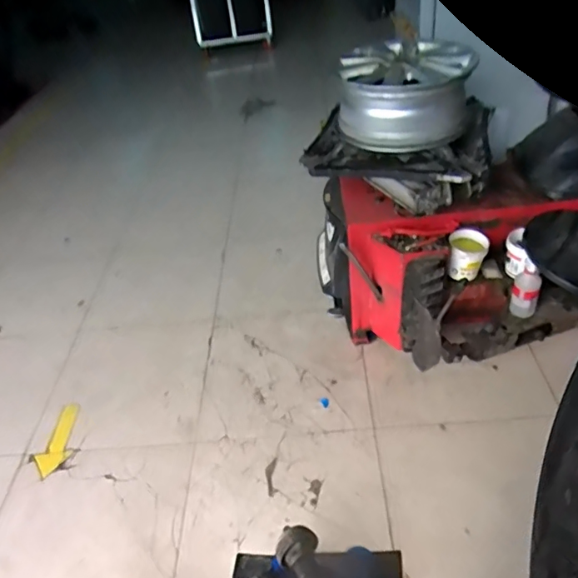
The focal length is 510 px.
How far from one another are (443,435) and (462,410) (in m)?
0.123

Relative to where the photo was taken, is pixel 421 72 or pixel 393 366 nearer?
pixel 421 72

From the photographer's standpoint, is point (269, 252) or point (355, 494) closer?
point (355, 494)

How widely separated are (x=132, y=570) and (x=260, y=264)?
4.454ft

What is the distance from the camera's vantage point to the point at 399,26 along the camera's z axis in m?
2.348

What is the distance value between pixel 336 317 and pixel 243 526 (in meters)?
0.831

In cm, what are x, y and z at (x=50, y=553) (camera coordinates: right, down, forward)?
(-70.7, 78.3, 150.2)

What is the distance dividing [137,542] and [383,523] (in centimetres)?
73.4

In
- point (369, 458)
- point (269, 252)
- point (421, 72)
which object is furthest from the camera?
point (269, 252)

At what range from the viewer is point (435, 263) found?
156.7 cm

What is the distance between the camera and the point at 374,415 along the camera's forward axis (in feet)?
5.618

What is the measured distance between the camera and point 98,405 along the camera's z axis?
197.4cm

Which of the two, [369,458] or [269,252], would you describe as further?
[269,252]

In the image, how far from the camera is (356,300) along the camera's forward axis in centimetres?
188.7

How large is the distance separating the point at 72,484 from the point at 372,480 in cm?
97.2

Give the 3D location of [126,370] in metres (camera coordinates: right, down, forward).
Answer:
(-0.696, 0.347, 2.169)

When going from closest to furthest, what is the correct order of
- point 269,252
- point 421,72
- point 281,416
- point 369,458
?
point 421,72 < point 369,458 < point 281,416 < point 269,252

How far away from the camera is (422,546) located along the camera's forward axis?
1.382 m

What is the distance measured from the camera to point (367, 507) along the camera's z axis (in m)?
1.491

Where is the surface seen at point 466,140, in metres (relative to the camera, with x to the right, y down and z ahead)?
(0.533, -0.446, 1.521)

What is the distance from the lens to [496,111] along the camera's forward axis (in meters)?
1.706

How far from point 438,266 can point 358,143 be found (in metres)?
0.452

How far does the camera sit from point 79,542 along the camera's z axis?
152.3 centimetres
